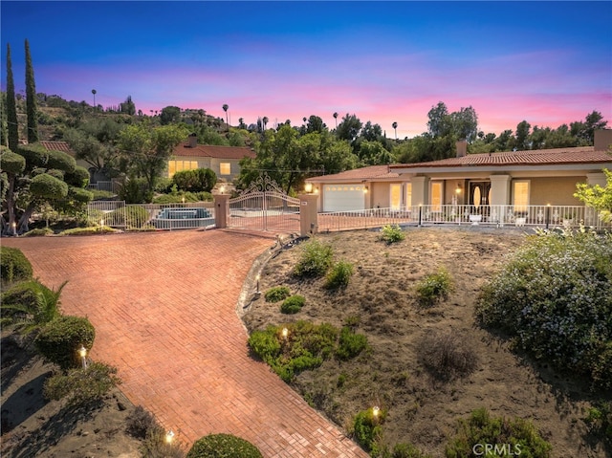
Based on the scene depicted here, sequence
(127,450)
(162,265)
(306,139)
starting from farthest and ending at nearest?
(306,139), (162,265), (127,450)

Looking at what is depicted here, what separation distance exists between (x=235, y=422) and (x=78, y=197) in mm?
18642

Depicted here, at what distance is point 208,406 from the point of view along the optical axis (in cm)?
820

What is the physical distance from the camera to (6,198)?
20250 millimetres

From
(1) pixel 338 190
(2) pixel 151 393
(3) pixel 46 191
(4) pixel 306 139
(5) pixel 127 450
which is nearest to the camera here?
(5) pixel 127 450

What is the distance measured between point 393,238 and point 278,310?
5.67 meters

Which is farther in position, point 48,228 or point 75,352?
point 48,228

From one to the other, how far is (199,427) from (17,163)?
18043 millimetres

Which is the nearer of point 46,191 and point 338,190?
point 46,191

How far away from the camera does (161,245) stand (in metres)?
17.6

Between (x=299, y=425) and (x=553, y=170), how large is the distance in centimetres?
1822

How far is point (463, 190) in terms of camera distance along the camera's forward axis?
79.3 feet

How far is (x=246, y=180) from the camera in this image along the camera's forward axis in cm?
3991

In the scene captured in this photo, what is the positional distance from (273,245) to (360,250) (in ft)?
13.1

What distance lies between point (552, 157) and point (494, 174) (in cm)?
289

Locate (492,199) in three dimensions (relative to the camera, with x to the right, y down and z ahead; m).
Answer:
(9.64, -1.53, 21.27)

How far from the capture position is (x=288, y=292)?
12.7 metres

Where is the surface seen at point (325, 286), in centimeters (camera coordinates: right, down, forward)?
(59, 173, 1245)

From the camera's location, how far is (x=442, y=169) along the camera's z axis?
71.6 ft

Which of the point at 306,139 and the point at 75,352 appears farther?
the point at 306,139

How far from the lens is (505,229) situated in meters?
15.7

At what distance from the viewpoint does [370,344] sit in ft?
31.3

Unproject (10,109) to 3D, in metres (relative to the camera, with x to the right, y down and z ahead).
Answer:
(-21.17, -8.58, 29.58)
